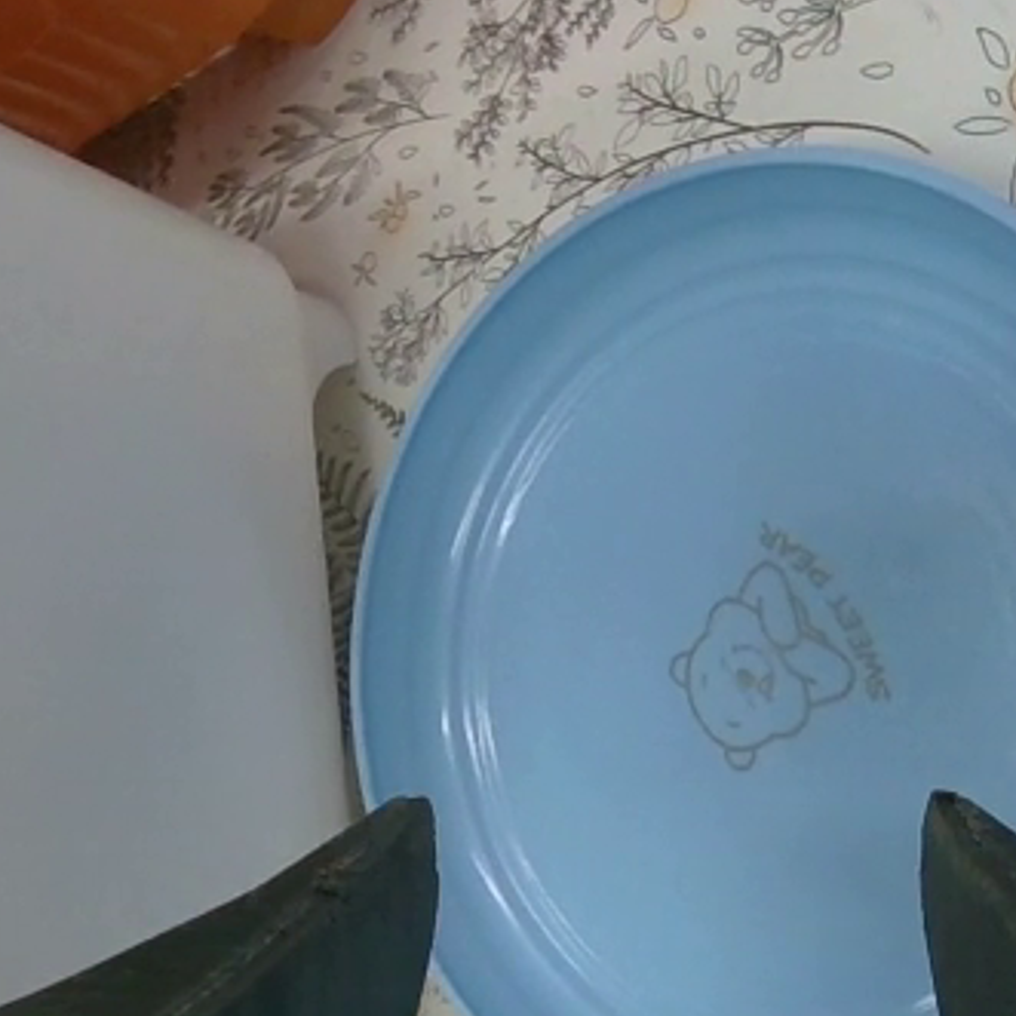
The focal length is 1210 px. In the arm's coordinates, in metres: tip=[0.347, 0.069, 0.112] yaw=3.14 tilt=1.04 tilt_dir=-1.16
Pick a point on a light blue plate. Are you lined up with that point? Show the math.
Light blue plate: pixel (805, 511)
Going straight down, the gripper lands at: (976, 786)
Gap right in the image ~ -0.032 m
Gap up in the image ~ 0.054 m
Image right, in the arm's axes = (cos(yaw), sin(yaw)) = (cos(3.14), sin(3.14)) = (-1.000, 0.002)
Image up, in the arm's axes = (-sin(yaw), cos(yaw)) = (-0.002, -1.000)
Move = gap right * image right + gap up * image up = -0.032 * (-1.000, 0.002) + 0.054 * (-0.002, -1.000) = (0.032, -0.054) m
New position = tip + move = (0.347, 0.069) + (0.032, -0.054) = (0.379, 0.015) m
Distance to move = sqrt(0.032**2 + (-0.054)**2) = 0.063 m
Lined up (within 0.02 m)? 0.063 >= 0.02, so no
